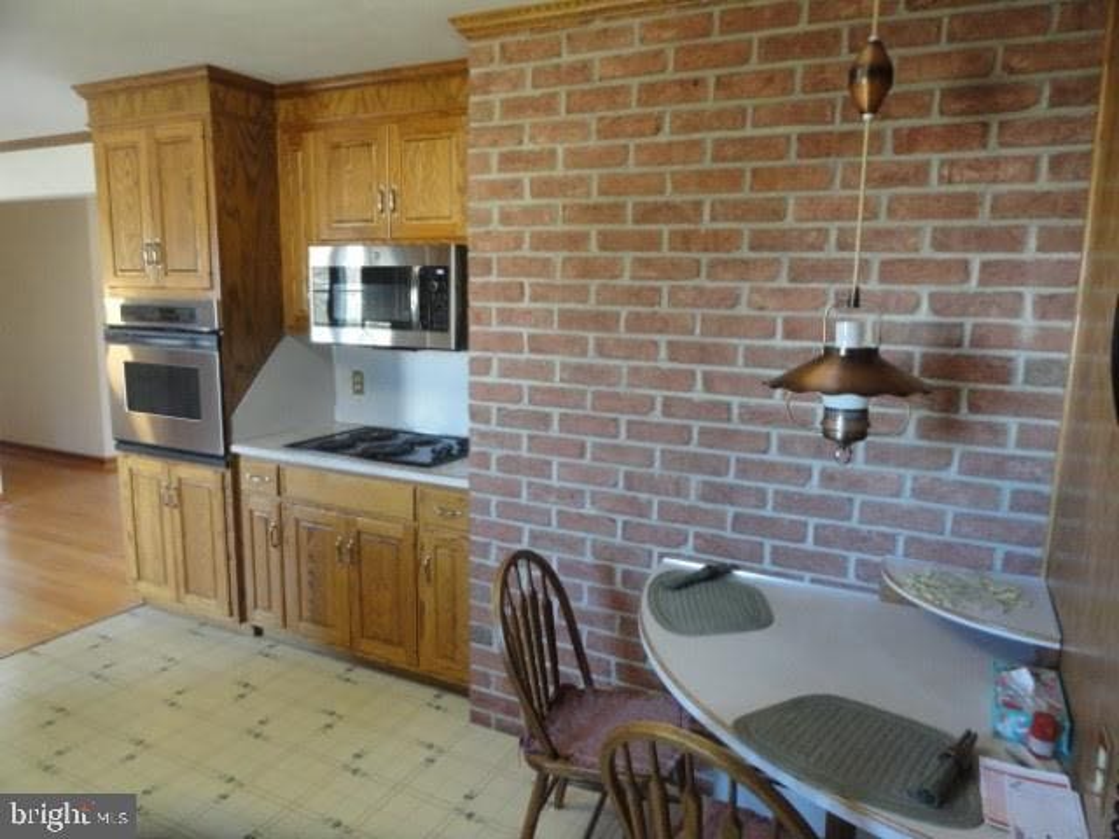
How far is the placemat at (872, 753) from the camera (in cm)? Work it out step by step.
Opposite edges: (732, 723), (982, 806)
Real size ≈ 41.3 cm
Apparent size = sqrt((982 - 732)^2 + (806 - 723)^2) = 263 px
Focal length ≈ 760 px
Depth = focal length * real size / apparent size = 760 * 41.3 / 263 = 119.3 cm
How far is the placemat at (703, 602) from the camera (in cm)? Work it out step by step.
Opposite edges: (646, 604), (770, 605)
Real size ≈ 28.0 cm
Apparent size = sqrt((770 - 646)^2 + (605 - 604)^2) = 124 px
Depth = focal length * real size / apparent size = 760 * 28.0 / 124 = 171.6 cm
